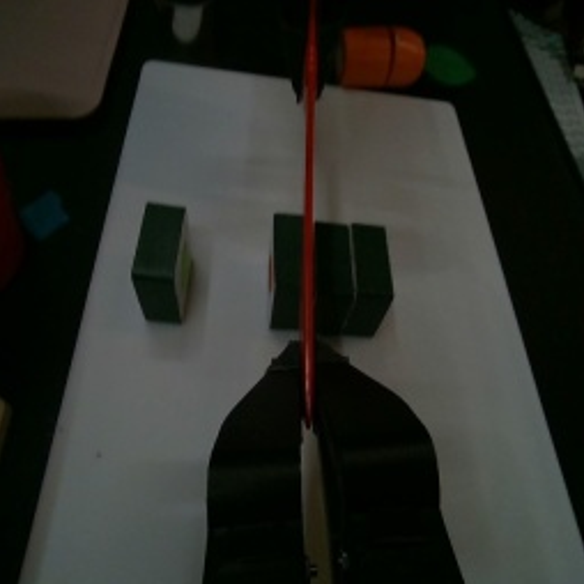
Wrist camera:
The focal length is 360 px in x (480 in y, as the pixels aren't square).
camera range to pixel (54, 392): 6.8 inches
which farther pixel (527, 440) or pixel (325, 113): Pixel (325, 113)
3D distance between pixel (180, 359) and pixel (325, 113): 7.0 inches
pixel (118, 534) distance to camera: 5.9 inches
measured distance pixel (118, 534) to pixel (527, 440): 8.1 inches
